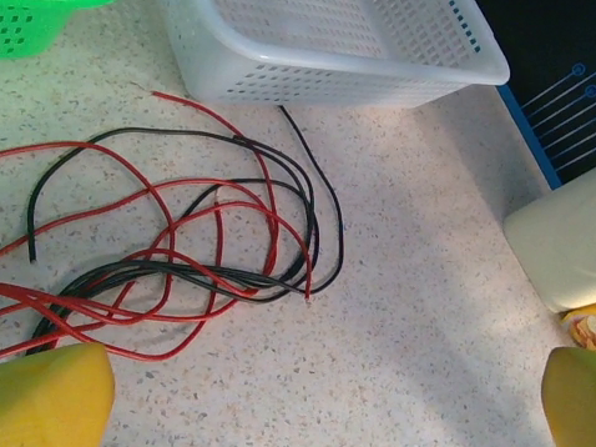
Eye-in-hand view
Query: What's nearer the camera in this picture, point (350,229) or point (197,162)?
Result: point (197,162)
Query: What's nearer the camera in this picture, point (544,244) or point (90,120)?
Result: point (90,120)
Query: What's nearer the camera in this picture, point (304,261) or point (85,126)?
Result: point (85,126)
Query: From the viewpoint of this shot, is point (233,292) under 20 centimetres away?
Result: no
